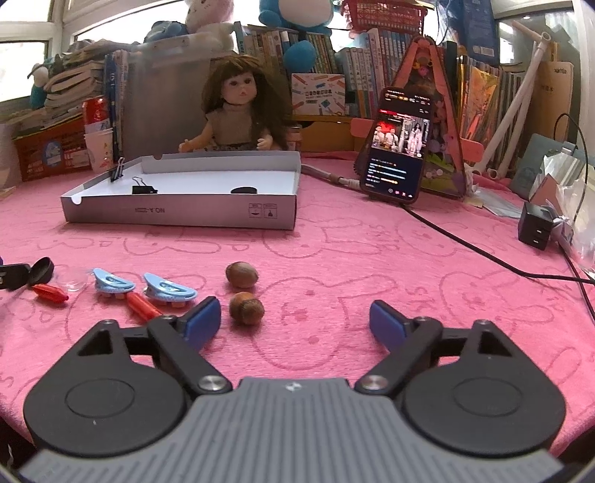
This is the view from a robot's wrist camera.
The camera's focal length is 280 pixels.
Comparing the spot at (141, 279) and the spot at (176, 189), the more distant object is the spot at (176, 189).
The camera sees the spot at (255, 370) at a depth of 13.0 centimeters.
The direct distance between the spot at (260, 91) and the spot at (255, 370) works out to 49.9 centimeters.
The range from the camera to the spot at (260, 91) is 48.2 centimeters.
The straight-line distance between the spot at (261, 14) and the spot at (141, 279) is 63.1 centimeters.
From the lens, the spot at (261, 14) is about 49.0 centimeters away.
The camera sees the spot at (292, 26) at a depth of 53.4 centimeters.
